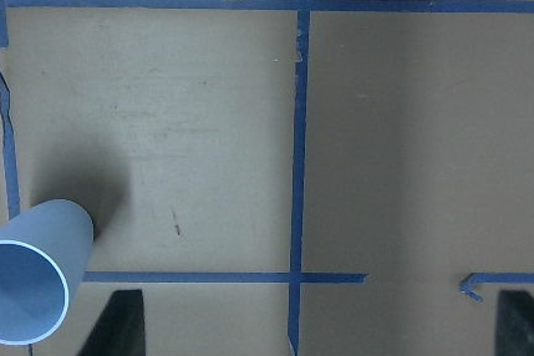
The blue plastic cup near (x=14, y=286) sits 36 centimetres from the gripper's fingertips.
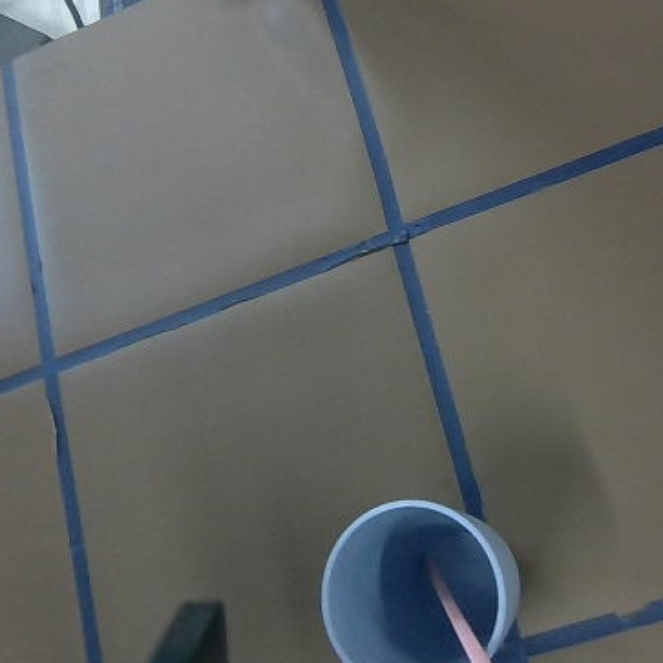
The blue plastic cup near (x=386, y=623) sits 26 centimetres from the gripper's fingertips.
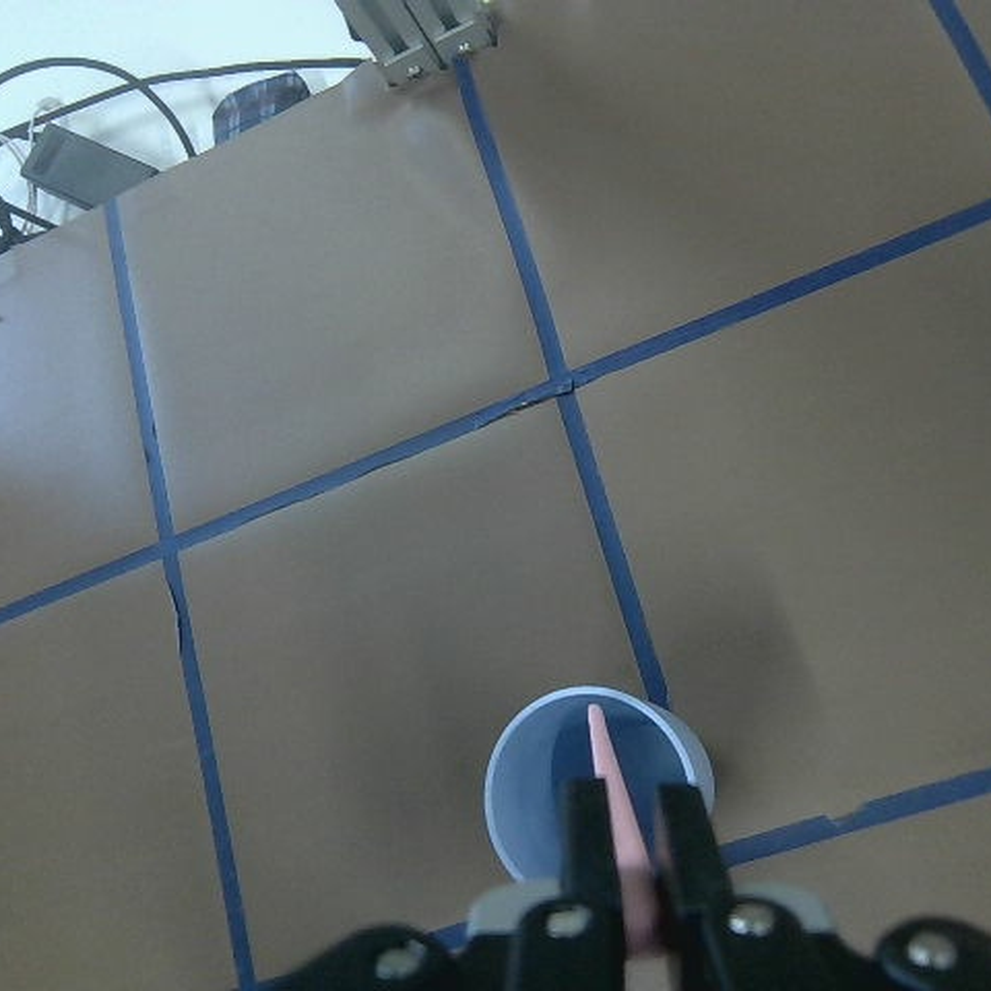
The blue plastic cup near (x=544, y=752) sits 23 centimetres from the gripper's fingertips.
